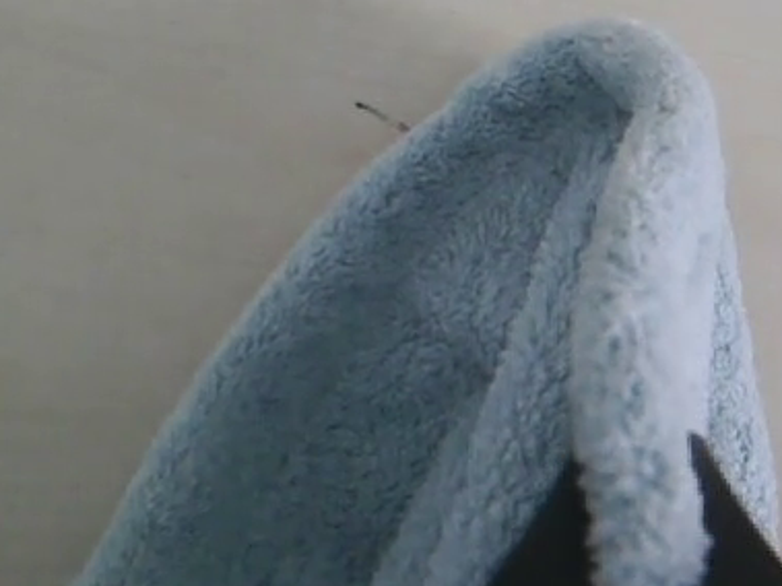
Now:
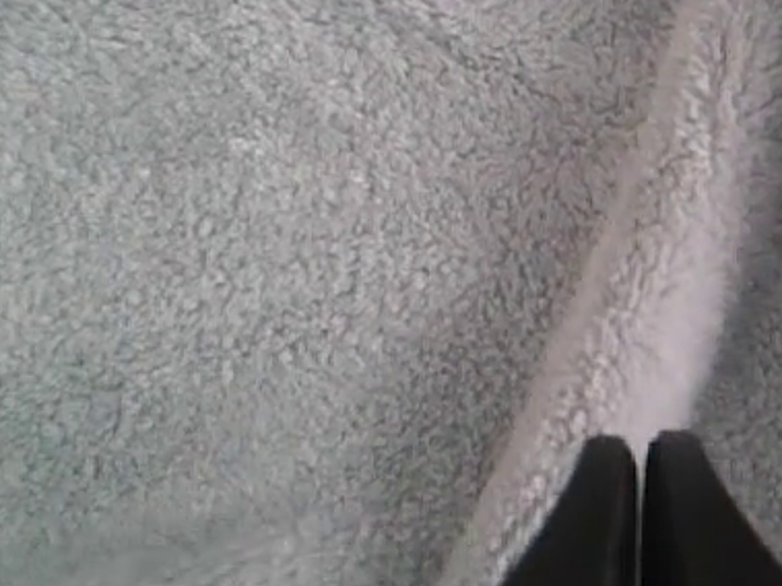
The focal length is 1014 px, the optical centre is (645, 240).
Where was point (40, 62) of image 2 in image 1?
out of view
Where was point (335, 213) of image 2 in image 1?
out of view
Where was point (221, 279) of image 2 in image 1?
out of view
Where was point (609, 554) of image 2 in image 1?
on the gripper
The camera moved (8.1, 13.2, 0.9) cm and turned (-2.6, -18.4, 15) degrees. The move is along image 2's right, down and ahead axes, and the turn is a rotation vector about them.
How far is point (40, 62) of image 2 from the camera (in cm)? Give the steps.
In image 1: out of view, so can't triangulate
Depth ≈ 20.4 cm
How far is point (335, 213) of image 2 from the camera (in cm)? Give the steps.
In image 1: out of view, so can't triangulate
Depth ≈ 18.8 cm
